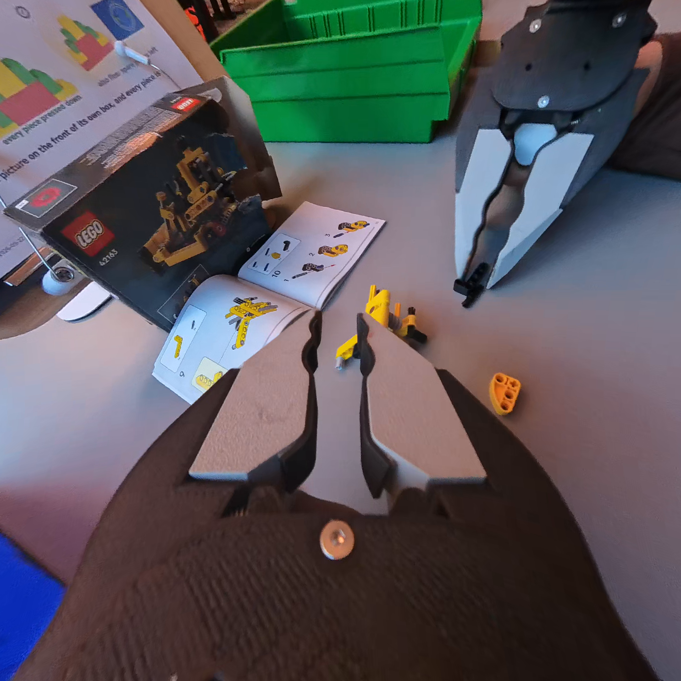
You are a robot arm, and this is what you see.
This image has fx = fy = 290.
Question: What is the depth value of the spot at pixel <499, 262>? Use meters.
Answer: Close to 0.207 m.

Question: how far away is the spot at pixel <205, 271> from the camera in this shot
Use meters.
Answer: It's about 0.252 m away.

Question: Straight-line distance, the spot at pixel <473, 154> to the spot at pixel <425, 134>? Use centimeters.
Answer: ~16.9 cm

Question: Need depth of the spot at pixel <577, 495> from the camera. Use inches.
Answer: 6.0 in.

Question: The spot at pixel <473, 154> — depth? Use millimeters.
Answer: Roughly 201 mm from the viewpoint.

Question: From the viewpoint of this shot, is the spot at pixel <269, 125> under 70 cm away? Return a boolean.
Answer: true

